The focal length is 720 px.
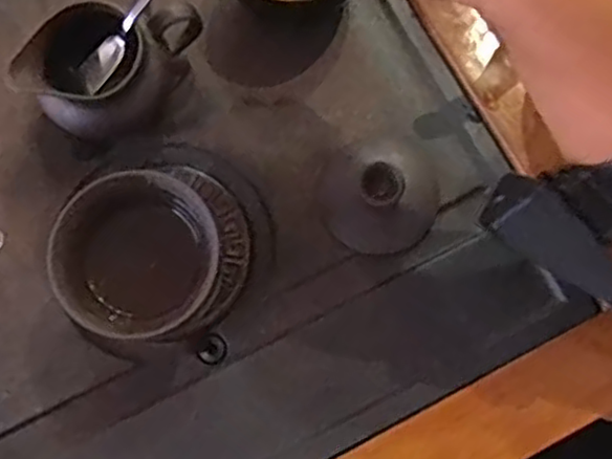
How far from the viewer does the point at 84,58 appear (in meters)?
0.41

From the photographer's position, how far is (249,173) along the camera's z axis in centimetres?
42.2

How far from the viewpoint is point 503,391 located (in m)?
0.38

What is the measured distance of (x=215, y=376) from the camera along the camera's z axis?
0.39 metres

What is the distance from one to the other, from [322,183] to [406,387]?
123 millimetres

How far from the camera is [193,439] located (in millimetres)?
386

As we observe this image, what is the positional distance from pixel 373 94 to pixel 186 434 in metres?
0.22

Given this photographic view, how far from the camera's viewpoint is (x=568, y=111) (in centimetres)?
29.1

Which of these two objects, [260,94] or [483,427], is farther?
[260,94]

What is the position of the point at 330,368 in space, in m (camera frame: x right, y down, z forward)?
(0.013, 0.075, 0.387)

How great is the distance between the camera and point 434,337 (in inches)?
15.66

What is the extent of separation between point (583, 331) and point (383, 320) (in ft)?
0.35

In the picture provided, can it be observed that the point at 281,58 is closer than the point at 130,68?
No

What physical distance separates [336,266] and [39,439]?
18.8 centimetres

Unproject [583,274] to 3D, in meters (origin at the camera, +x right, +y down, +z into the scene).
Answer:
(0.124, 0.020, 0.322)

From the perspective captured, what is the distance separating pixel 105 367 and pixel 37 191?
0.11 m

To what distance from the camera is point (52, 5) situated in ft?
1.46

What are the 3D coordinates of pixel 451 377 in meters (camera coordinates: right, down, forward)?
(0.079, 0.080, 0.389)

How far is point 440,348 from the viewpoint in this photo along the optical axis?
1.298 ft

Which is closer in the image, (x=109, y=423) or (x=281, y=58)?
(x=109, y=423)

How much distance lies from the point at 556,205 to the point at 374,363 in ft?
0.45
